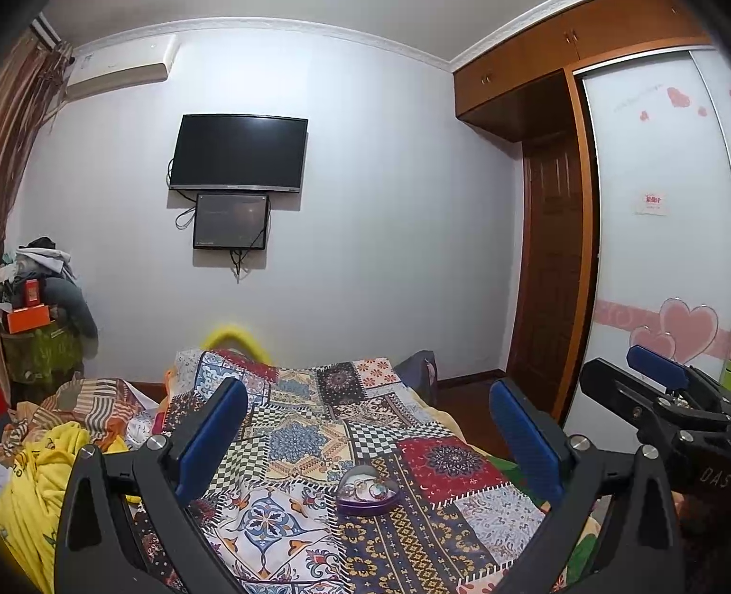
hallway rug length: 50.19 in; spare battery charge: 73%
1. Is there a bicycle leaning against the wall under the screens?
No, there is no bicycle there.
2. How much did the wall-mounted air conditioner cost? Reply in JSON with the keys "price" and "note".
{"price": null, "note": "The photo doesn't show what the air conditioner cost, so I can't tell."}
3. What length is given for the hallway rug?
50.19 in
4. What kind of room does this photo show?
It shows a bedroom.
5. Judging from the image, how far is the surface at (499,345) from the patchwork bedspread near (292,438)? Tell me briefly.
211.8 cm
